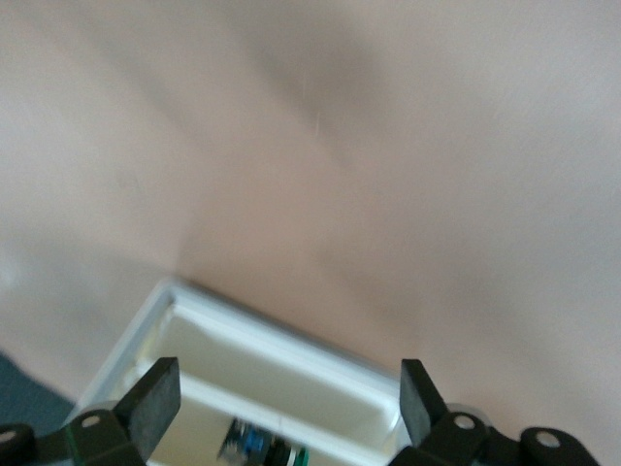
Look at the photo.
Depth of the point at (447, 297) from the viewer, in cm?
31.6 cm

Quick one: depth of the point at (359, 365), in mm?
397 mm

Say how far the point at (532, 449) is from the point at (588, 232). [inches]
8.4 in

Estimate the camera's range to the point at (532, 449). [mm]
93 mm

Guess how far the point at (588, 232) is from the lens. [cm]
25.2 cm

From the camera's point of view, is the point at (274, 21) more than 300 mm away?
no

